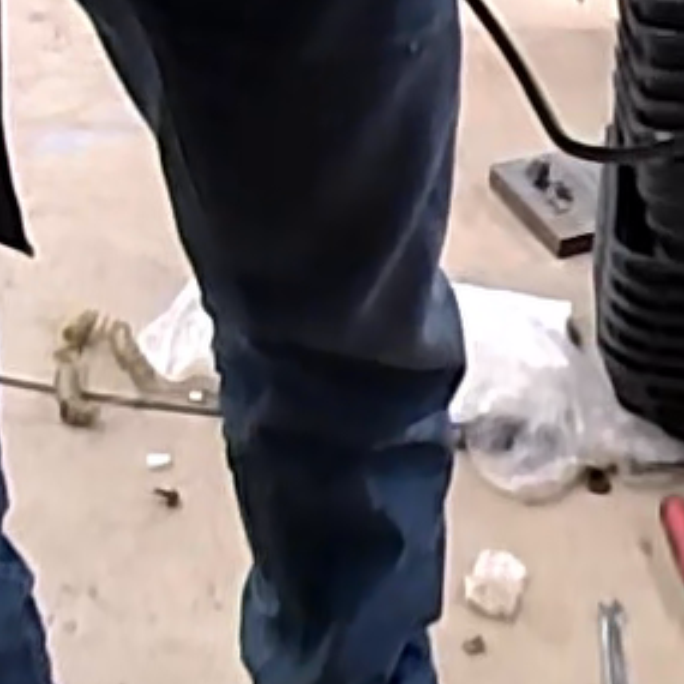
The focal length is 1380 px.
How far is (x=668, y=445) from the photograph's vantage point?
119.7 cm

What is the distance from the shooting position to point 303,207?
0.612 m

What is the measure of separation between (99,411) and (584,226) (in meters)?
0.554

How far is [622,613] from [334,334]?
0.541m

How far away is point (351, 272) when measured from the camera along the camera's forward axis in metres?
0.631

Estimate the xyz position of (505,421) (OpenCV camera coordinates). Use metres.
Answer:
(0.143, 0.069, 1.212)

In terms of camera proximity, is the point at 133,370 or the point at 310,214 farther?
the point at 133,370

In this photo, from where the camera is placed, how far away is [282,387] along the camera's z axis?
733 mm

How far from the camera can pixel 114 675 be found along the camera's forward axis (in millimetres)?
1039

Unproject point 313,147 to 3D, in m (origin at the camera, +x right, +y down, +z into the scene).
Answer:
(-0.012, -0.084, 0.593)

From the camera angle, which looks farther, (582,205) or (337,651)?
(582,205)

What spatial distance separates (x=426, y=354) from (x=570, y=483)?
1.823 ft

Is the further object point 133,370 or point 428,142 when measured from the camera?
point 133,370

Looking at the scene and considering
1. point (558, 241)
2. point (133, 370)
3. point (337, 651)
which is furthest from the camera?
point (558, 241)

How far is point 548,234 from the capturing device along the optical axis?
1459 millimetres

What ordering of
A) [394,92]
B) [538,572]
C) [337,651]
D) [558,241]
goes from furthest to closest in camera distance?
1. [558,241]
2. [538,572]
3. [337,651]
4. [394,92]

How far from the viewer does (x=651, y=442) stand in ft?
3.928

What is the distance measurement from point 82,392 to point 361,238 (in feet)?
2.252

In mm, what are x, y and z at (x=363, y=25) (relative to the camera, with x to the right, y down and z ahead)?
(9, -129, 555)

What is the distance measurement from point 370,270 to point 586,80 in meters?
1.288

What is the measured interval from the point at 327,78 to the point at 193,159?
3.28 inches

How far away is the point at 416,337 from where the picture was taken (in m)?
0.668

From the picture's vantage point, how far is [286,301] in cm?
64.6
